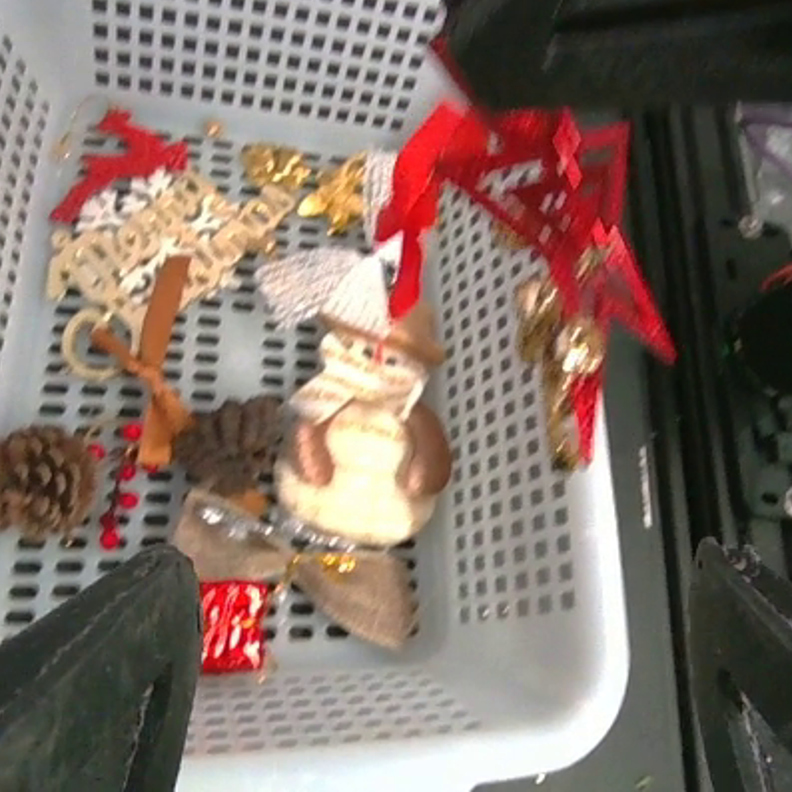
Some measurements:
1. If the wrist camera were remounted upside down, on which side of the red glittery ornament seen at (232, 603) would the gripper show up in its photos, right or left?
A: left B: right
A
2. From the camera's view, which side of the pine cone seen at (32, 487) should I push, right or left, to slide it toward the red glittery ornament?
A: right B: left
B
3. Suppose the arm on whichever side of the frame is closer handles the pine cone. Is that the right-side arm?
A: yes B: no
B
